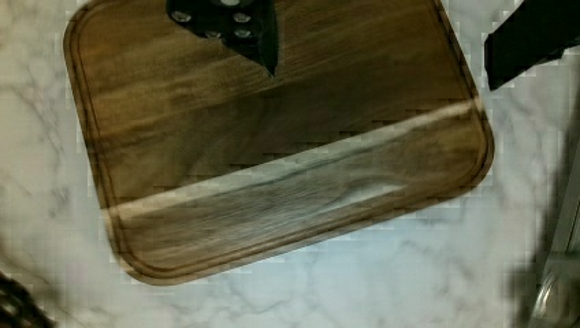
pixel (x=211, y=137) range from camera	0.422 m
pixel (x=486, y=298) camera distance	0.423 m
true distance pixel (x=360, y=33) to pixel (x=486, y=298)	0.299 m
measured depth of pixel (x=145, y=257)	0.399 m
